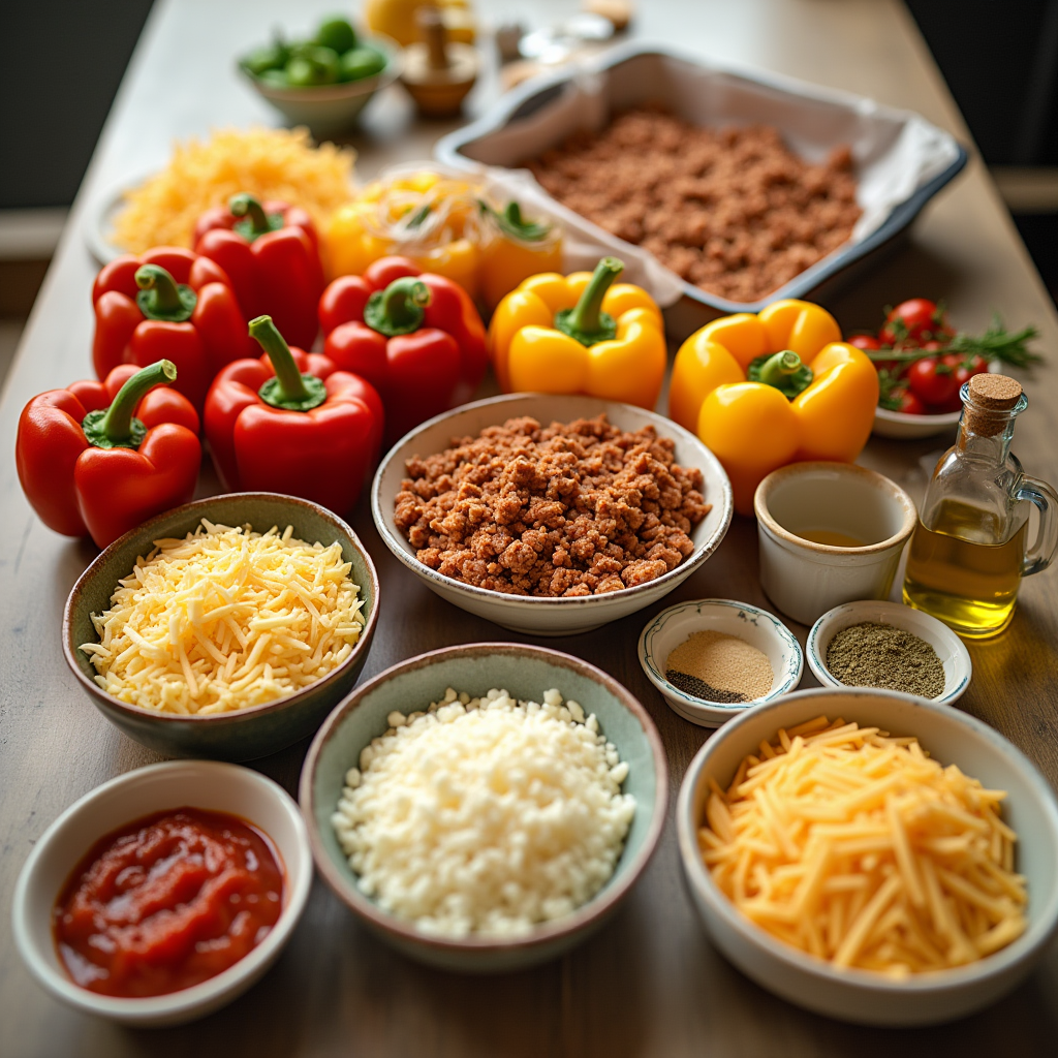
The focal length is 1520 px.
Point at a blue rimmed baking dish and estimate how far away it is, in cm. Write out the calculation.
Pixel: (715, 101)
Opposite edges: (448, 135), (953, 178)
Size in the image = sqrt((953 - 448)**2 + (178 - 135)**2) = 507 px
Real size ~ 33.4 cm
Distance = focal length * real size / size in the image = 1520 * 33.4 / 507 = 100.1 cm
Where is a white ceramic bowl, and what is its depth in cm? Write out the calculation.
Pixel: (533, 607)
Opposite edges: (371, 498), (727, 524)
Size in the image = sqrt((727 - 371)**2 + (524 - 498)**2) = 357 px
Real size ~ 16.7 cm
Distance = focal length * real size / size in the image = 1520 * 16.7 / 357 = 71.1 cm
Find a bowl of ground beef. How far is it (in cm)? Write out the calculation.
Pixel: (553, 508)
Opposite edges: (371, 504), (730, 511)
Size in the image = sqrt((730 - 371)**2 + (511 - 504)**2) = 359 px
Real size ~ 16.7 cm
Distance = focal length * real size / size in the image = 1520 * 16.7 / 359 = 70.7 cm
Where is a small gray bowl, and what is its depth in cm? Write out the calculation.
Pixel: (522, 685)
Opposite edges: (303, 802), (664, 770)
Size in the image = sqrt((664 - 303)**2 + (802 - 770)**2) = 362 px
Real size ~ 14.6 cm
Distance = focal length * real size / size in the image = 1520 * 14.6 / 362 = 61.3 cm
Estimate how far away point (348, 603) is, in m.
0.672
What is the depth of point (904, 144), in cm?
96.7
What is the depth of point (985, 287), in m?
0.950
